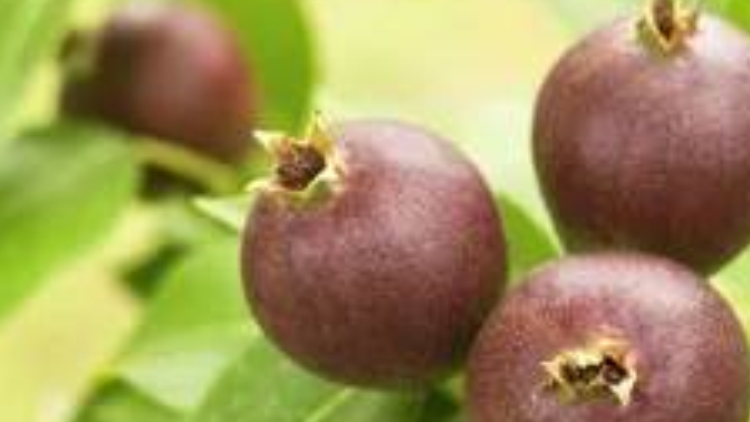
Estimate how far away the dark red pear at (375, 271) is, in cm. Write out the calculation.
Edge pixels: (373, 120), (373, 391)
Physical span: about 2.3 cm
Apparent span = 391 - 120 = 271 px
Focal length: about 5160 px
Distance = focal length * physical span / apparent span = 5160 * 2.3 / 271 = 43.8 cm
